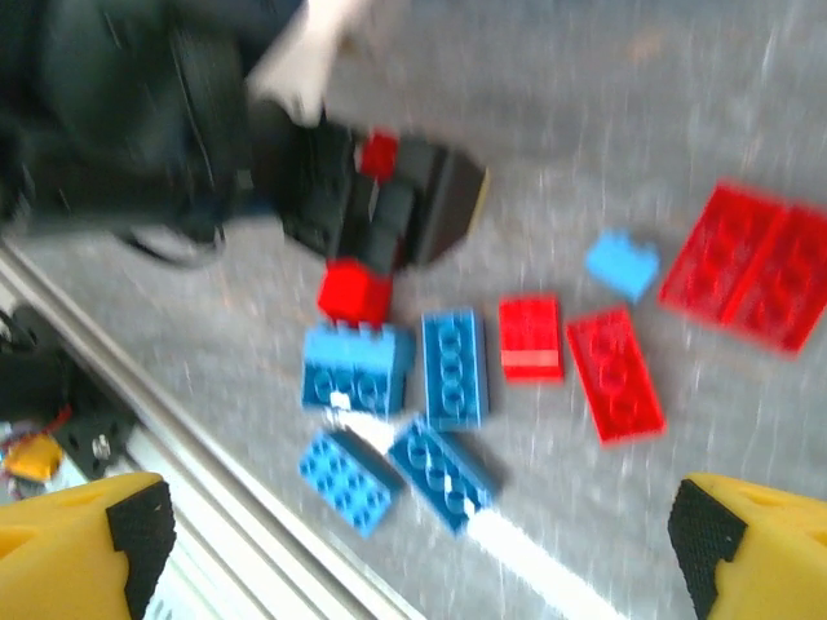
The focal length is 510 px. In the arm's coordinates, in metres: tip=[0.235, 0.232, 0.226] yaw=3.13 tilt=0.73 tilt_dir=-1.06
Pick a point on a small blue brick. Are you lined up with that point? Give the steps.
Small blue brick: at (340, 465)
Going straight down, the gripper lands at: (572, 424)
Error right in the image ≈ -0.137 m
Error up in the image ≈ -0.028 m
Image right, in the arm's axes = (cos(yaw), sin(yaw)) = (cos(3.13), sin(3.13)) = (-1.000, 0.012)
Image up, in the arm's axes = (-sin(yaw), cos(yaw)) = (-0.012, -1.000)
Move = error right × image right + error up × image up = -0.137 × (-1.000, 0.012) + (-0.028) × (-0.012, -1.000) = (0.137, 0.026) m
Target = tip + move = (0.235, 0.232) + (0.137, 0.026) = (0.372, 0.258) m
Distance to move = √(0.137² + 0.026²) = 0.139 m
Lined up (within 0.02 m)? 0.139 ≥ 0.02, so no
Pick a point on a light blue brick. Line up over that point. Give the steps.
Light blue brick: at (624, 265)
Going straight down, the gripper lands at: (572, 424)
Error right in the image ≈ 0.033 m
Error up in the image ≈ 0.079 m
Image right, in the arm's axes = (cos(yaw), sin(yaw)) = (cos(3.13), sin(3.13)) = (-1.000, 0.012)
Image up, in the arm's axes = (-sin(yaw), cos(yaw)) = (-0.012, -1.000)
Move = error right × image right + error up × image up = 0.033 × (-1.000, 0.012) + 0.079 × (-0.012, -1.000) = (-0.034, -0.079) m
Target = tip + move = (0.235, 0.232) + (-0.034, -0.079) = (0.201, 0.153) m
Distance to move = √((-0.034)² + (-0.079)²) = 0.086 m
Lined up before the move (within 0.02 m)? 0.086 ≥ 0.02, so no
